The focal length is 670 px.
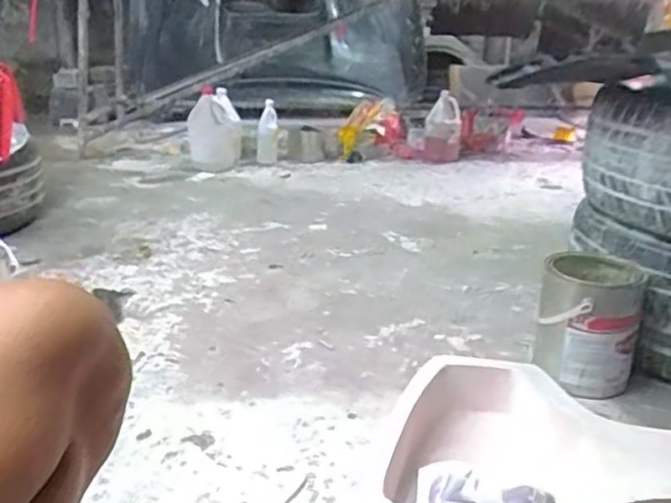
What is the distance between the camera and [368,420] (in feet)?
3.50

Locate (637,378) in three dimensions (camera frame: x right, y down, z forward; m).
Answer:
(0.533, 0.224, 1.187)

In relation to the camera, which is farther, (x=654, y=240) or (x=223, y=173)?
(x=223, y=173)

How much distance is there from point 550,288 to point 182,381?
653mm

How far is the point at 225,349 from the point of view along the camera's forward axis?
127.6 cm

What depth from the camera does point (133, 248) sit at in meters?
1.86

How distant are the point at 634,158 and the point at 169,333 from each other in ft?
3.05

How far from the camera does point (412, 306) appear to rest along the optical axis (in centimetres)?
153.1

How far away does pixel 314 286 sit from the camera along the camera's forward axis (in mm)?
1617

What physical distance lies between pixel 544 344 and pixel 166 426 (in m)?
0.64

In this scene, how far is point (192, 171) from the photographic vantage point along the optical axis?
2772mm

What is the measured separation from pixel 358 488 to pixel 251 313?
0.62 meters

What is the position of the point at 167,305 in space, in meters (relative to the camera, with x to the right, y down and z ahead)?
(-0.368, 0.119, 1.477)

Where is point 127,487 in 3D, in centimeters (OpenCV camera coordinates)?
(-27.9, 31.7, 90.5)

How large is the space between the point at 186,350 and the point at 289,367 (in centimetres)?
20.7

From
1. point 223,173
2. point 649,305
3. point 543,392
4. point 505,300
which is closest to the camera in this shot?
point 543,392

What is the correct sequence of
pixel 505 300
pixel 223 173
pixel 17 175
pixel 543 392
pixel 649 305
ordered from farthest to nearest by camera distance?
pixel 223 173
pixel 17 175
pixel 505 300
pixel 649 305
pixel 543 392

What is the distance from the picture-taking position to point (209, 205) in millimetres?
2248

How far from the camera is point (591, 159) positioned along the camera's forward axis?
131.3cm

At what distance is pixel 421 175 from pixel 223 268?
1261mm

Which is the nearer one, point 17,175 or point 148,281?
point 148,281

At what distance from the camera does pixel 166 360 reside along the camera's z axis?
4.050ft

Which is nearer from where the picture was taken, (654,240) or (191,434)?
(191,434)
